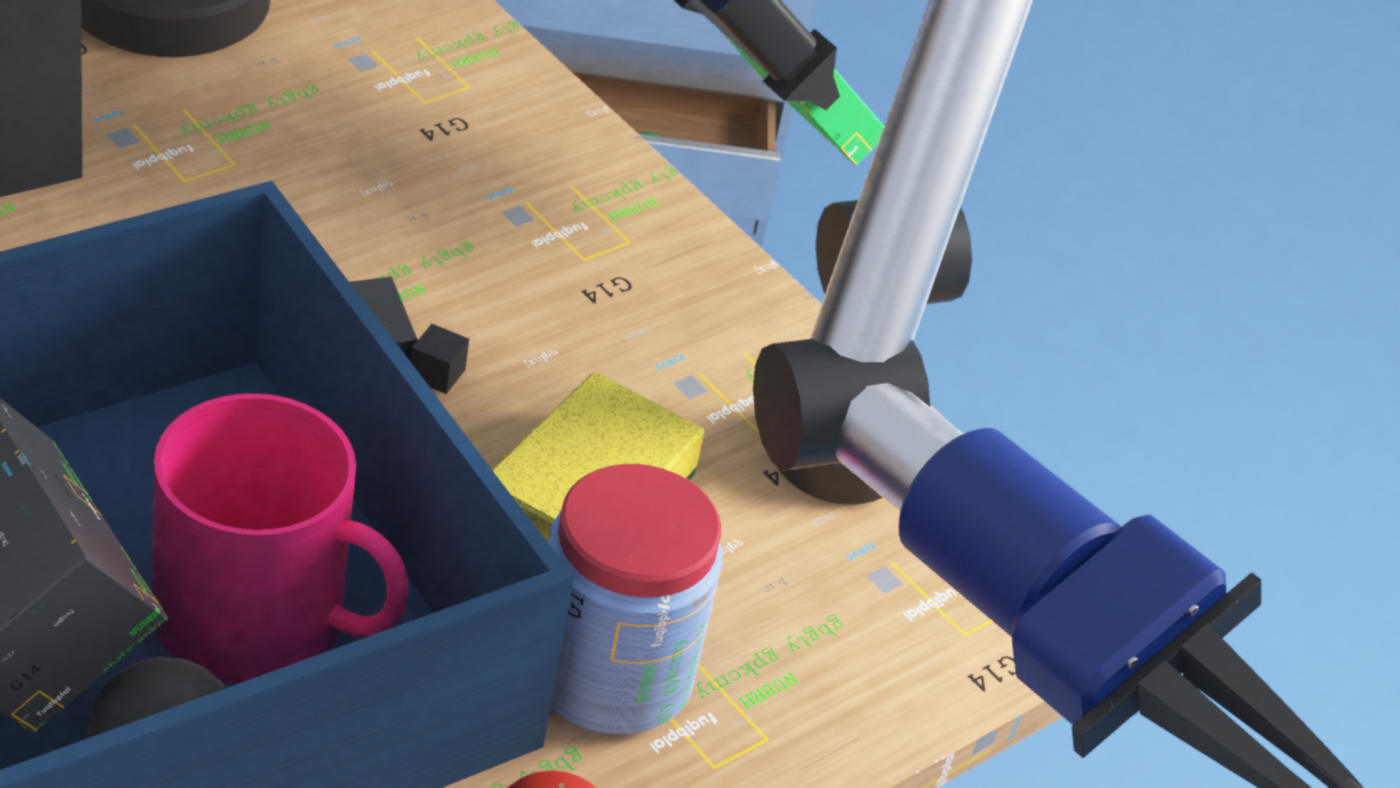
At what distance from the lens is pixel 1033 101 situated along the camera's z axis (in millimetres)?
3283

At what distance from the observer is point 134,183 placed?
4.893ft

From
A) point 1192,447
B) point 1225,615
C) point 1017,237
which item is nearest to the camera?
point 1225,615

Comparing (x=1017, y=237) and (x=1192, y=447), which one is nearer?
(x=1192, y=447)

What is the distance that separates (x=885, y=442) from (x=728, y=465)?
29.8 cm

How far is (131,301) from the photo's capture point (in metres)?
1.31

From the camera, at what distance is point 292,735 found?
1117mm

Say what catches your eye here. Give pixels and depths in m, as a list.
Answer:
- mug (259, 576): 1.184 m

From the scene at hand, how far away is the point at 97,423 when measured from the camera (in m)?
1.34

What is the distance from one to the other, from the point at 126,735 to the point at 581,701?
0.818ft

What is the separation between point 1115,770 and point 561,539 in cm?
141.1

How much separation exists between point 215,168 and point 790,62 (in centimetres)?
36.5

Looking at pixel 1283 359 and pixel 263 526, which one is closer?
pixel 263 526

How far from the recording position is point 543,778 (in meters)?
1.16

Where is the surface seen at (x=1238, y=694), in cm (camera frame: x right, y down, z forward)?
(21.0, 11.7, 101.5)

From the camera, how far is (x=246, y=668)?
4.025ft

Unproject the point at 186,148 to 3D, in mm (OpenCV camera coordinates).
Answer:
(-300, -143, 1521)

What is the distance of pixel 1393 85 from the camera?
3.44m
